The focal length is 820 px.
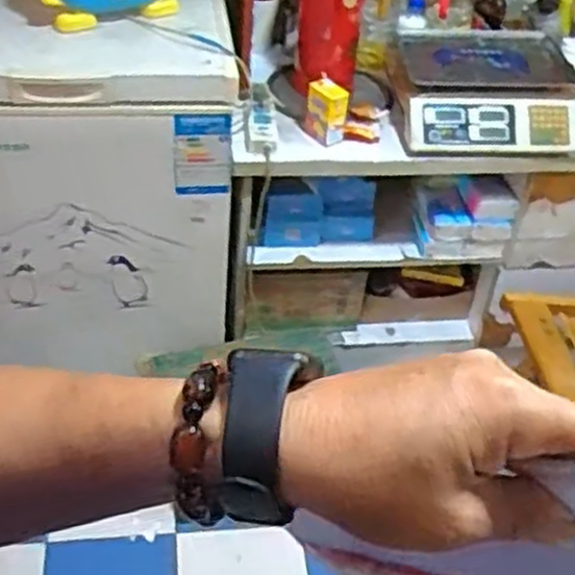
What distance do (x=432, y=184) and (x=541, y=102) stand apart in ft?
0.820

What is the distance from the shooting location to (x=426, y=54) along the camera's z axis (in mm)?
1635

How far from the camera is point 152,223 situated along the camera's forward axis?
143.9 cm

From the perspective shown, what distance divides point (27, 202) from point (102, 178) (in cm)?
13.5

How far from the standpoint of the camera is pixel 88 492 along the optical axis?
32.3cm

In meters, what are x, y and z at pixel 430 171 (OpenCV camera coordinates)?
(0.267, -0.219, 1.534)

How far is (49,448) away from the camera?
0.311 m

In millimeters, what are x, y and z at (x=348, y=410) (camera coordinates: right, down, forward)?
(21, 42, 282)

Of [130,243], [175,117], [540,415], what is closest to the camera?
[540,415]

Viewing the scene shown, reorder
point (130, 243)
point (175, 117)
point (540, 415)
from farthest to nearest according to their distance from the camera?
1. point (130, 243)
2. point (175, 117)
3. point (540, 415)

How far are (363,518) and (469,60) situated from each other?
148.1 cm

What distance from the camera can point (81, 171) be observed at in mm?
1342

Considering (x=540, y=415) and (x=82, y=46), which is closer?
(x=540, y=415)

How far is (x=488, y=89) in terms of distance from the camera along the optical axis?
1513mm

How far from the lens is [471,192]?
1.609 meters

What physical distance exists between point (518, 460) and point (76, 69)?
1.136 metres

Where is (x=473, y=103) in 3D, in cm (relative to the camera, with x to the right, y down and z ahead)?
(34.0, -33.9, 150.4)

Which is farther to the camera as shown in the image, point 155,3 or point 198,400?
point 155,3

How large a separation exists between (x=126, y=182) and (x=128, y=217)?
0.254 ft

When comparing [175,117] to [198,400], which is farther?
[175,117]

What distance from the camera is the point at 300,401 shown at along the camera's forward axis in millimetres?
293

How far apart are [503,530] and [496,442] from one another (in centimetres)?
4.2

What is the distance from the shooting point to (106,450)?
302mm
